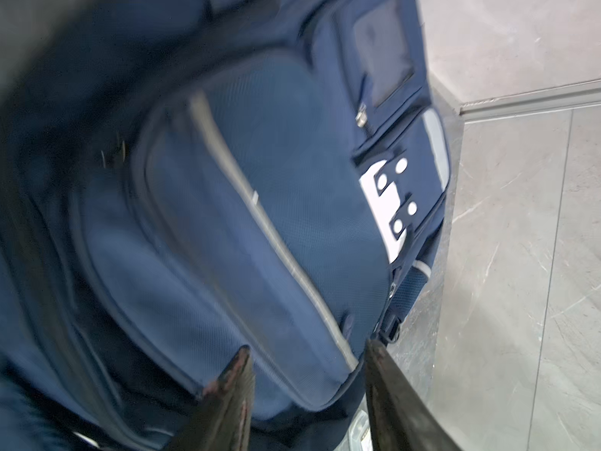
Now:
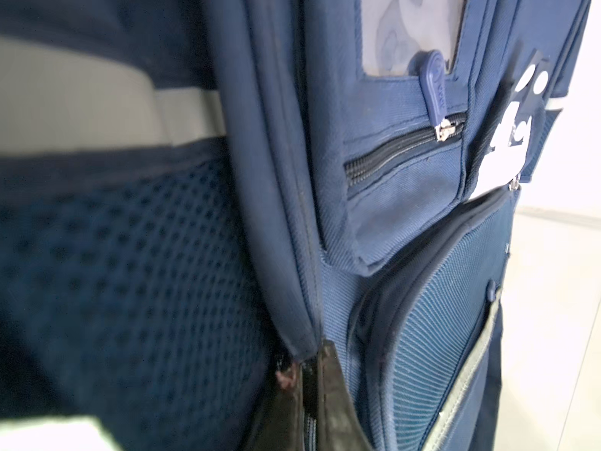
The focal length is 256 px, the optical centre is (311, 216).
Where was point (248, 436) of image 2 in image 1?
moved
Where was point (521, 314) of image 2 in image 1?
[487, 214]
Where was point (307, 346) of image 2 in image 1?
moved
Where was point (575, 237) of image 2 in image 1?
[527, 116]
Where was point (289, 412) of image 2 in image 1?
moved
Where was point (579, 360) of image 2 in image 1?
[546, 241]
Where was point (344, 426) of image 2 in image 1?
moved
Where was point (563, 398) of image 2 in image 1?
[537, 282]
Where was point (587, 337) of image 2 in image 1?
[552, 216]
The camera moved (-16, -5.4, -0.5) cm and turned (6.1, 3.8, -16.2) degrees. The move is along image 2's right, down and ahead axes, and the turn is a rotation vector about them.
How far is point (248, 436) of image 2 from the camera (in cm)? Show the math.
In image 1: it moved, so can't triangulate
Depth ≈ 7.2 cm
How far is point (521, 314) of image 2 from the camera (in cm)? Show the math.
In image 1: (487, 214)
Lens distortion: small
With the camera's turn undone = (487, 214) rotated by (-6.1, -3.8, 16.2) degrees = (456, 286)
Parallax in x = 456 - 521 = -65 px
Pixels from centre = 456 - 311 = 145 px
Depth = (focal length * move right - pixels from centre * move ahead) / parallax = (256 * (-16) - 145 * (-0.5)) / (-65) = (-4096 - (-72.5)) / (-65) = -4023.5 / (-65) = 61.9 cm
